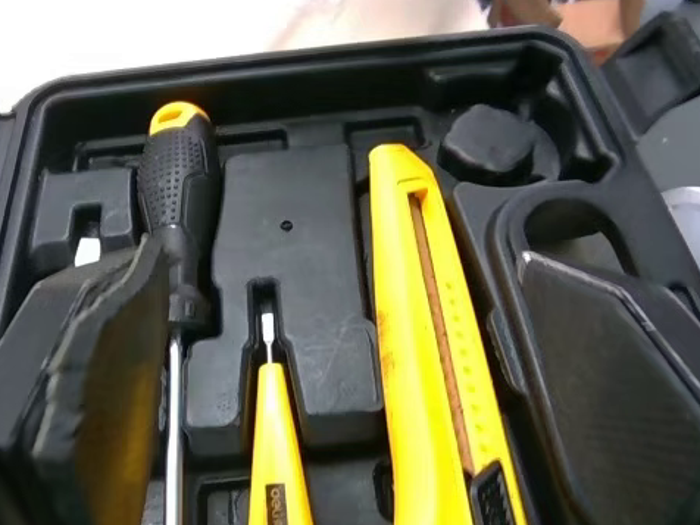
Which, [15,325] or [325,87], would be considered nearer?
[15,325]

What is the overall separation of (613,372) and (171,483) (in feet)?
0.34

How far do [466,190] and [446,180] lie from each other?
0.048 ft

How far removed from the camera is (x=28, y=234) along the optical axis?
169 millimetres

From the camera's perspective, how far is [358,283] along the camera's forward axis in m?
0.16

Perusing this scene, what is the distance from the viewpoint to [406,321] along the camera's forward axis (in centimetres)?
14.5

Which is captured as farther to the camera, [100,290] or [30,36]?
[30,36]

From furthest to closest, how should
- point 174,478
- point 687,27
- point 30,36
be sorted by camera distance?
point 30,36, point 687,27, point 174,478

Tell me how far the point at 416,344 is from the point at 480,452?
29 mm

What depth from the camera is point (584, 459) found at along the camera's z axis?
0.276 feet

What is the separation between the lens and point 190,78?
0.631 ft

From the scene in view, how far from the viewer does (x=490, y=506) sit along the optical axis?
127 millimetres

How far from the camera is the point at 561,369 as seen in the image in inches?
3.53

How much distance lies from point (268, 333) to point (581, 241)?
98 mm

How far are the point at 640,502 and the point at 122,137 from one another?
0.634 feet

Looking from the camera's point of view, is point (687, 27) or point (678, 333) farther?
point (687, 27)

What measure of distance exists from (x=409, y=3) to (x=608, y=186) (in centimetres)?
16.4

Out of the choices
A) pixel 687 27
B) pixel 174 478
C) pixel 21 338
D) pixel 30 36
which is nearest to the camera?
pixel 21 338

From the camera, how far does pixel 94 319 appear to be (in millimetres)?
63

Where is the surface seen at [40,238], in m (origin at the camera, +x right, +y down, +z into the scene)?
(-0.094, -0.007, 0.169)

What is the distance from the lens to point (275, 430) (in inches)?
5.49

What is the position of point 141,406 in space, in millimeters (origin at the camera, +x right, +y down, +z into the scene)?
(-28, 20, 76)

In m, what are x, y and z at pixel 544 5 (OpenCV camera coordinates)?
(0.358, -0.475, 1.104)
